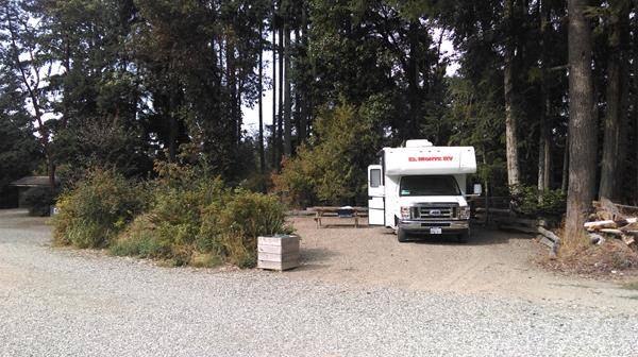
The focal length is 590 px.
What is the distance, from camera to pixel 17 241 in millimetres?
19531

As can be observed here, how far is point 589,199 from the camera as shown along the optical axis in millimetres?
15266

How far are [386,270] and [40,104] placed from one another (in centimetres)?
3927

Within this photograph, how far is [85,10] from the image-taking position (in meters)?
39.3

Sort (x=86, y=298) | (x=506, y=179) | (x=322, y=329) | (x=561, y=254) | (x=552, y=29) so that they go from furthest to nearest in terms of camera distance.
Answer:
(x=506, y=179) → (x=552, y=29) → (x=561, y=254) → (x=86, y=298) → (x=322, y=329)

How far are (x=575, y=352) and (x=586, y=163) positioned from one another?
414 inches

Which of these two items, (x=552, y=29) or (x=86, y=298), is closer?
(x=86, y=298)

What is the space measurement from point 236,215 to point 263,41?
3239cm

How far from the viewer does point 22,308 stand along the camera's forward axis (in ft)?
27.9

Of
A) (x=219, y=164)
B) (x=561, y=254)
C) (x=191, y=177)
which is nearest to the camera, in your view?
(x=561, y=254)

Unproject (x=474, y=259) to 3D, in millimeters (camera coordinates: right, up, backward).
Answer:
(3713, -1939, -13945)

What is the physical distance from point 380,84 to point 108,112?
1904 centimetres

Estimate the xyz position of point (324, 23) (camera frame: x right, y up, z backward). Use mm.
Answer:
(325, 8586, -32469)

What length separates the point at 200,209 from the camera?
567 inches

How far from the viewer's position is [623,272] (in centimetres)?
1192

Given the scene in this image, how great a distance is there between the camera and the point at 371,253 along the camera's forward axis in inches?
589

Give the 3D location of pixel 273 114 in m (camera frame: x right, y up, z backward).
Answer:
(-3.64, 5.19, -47.19)

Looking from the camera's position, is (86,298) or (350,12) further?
(350,12)

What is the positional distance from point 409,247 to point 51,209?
27.2 metres

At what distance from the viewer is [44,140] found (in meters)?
44.2

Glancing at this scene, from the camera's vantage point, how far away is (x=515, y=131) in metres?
22.2

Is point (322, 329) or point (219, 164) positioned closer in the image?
point (322, 329)

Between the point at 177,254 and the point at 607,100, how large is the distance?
48.6 ft
